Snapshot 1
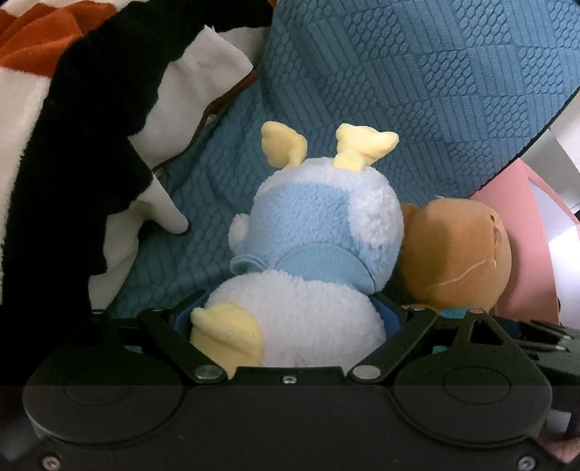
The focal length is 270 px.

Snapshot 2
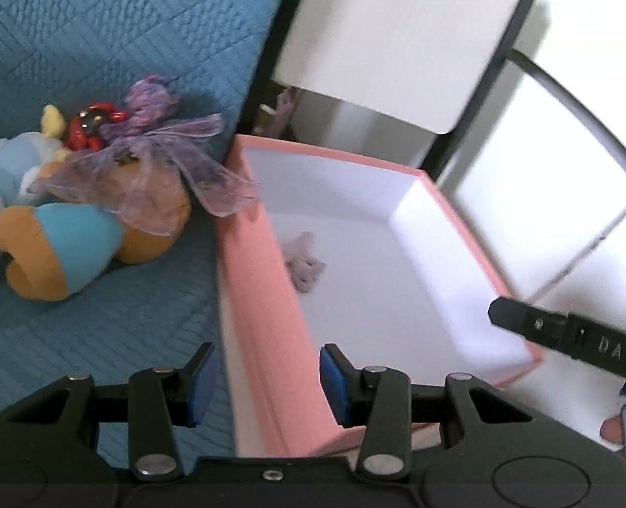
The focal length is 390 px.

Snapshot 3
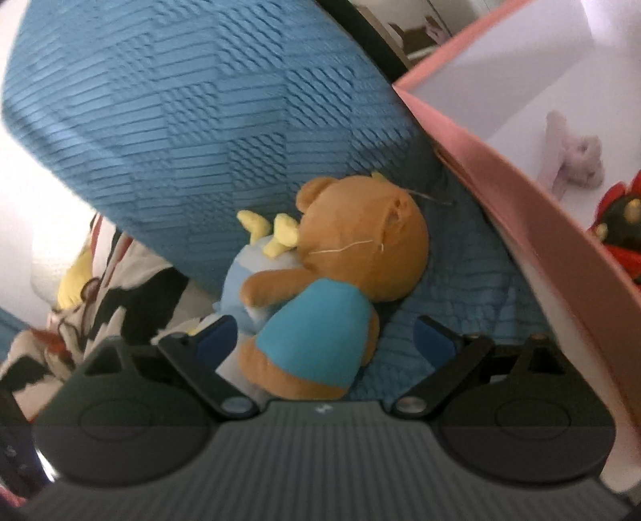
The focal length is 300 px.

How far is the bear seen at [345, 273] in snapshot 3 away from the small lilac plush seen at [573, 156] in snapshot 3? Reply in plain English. Going straight from the bear seen at [345, 273] in snapshot 3 to the small lilac plush seen at [573, 156] in snapshot 3 covers 21.1 centimeters.
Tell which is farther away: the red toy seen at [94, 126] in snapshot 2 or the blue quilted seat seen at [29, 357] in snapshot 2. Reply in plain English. For the red toy seen at [94, 126] in snapshot 2 versus the blue quilted seat seen at [29, 357] in snapshot 2, the deeper object is the red toy.
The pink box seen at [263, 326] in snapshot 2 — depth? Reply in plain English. Measured from the camera, the pink box seen at [263, 326] in snapshot 2 is 35.9 centimeters away.
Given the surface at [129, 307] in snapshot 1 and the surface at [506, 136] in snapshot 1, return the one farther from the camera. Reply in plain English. Of the surface at [129, 307] in snapshot 1 and the surface at [506, 136] in snapshot 1, the one farther from the camera is the surface at [506, 136] in snapshot 1.
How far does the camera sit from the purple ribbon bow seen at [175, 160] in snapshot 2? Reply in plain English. The distance from the camera to the purple ribbon bow seen at [175, 160] in snapshot 2 is 36.1 centimeters.
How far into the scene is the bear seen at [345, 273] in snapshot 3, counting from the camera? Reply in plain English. The bear seen at [345, 273] in snapshot 3 lies at roughly 22.4 centimeters from the camera.
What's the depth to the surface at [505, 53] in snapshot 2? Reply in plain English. The surface at [505, 53] in snapshot 2 appears at a camera distance of 49.7 centimeters.
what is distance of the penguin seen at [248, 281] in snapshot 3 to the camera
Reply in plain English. The penguin seen at [248, 281] in snapshot 3 sits 23.6 centimeters from the camera.
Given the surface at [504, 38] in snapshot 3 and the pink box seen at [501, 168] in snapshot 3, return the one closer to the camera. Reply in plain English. Between the pink box seen at [501, 168] in snapshot 3 and the surface at [504, 38] in snapshot 3, the nearer to the camera turns out to be the pink box seen at [501, 168] in snapshot 3.
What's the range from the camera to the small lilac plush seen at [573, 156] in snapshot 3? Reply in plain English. The small lilac plush seen at [573, 156] in snapshot 3 lies at roughly 16.8 centimeters from the camera.
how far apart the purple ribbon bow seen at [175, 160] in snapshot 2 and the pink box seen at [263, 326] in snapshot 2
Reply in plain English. The Euclidean distance from the purple ribbon bow seen at [175, 160] in snapshot 2 to the pink box seen at [263, 326] in snapshot 2 measures 18.3 centimeters.
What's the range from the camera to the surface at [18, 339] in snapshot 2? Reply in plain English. The surface at [18, 339] in snapshot 2 lies at roughly 28.9 centimeters from the camera.
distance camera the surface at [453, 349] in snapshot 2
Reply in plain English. The z-distance from the camera to the surface at [453, 349] in snapshot 2 is 54.5 centimeters.
